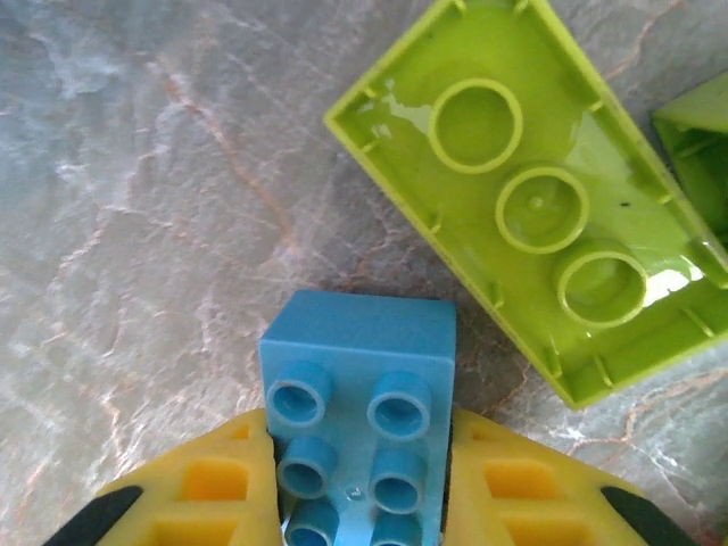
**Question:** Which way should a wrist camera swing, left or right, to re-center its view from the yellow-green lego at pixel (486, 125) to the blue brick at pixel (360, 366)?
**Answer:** Left.

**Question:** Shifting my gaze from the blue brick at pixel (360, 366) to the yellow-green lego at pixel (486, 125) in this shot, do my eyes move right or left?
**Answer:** Right.

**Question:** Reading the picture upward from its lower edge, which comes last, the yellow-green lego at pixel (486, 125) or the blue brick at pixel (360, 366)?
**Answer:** The yellow-green lego.

